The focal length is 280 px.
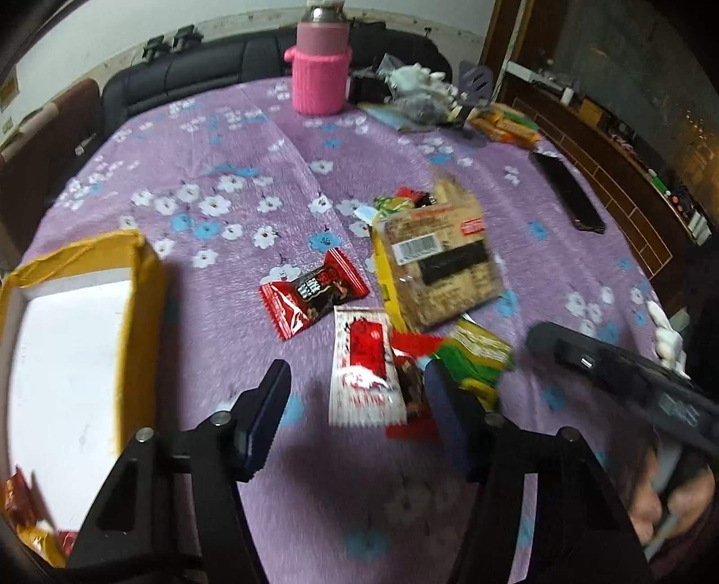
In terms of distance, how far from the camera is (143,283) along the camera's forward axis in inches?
4.94

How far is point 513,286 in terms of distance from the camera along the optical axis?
19.7 cm

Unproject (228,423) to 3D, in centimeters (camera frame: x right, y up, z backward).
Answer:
(-3.9, -3.9, -7.2)

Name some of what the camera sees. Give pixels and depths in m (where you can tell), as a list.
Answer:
- red candy wrapper [315,292]: 0.162 m
- black sofa [216,68]
- green-and-yellow packet [477,360]: 0.140 m
- large cracker pack [438,261]: 0.156 m
- yellow cardboard box [144,288]: 0.126 m
- white-and-red snack sachet [363,369]: 0.139 m

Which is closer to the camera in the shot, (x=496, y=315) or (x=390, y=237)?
(x=390, y=237)

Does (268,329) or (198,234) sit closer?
(268,329)

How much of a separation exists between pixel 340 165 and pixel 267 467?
0.841ft

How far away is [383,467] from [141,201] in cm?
27.3

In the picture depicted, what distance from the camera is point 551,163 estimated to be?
31.7 cm

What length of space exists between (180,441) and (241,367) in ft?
0.262

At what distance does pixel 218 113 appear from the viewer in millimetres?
330

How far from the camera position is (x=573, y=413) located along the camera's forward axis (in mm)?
143

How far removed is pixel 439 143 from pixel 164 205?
0.325 metres

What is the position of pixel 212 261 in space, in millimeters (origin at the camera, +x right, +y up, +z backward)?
(-104, 25, -180)

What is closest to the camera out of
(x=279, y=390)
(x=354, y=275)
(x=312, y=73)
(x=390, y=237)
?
(x=279, y=390)

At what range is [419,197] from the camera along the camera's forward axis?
0.660ft

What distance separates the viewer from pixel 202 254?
18.2cm

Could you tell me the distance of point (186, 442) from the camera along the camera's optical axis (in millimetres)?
66
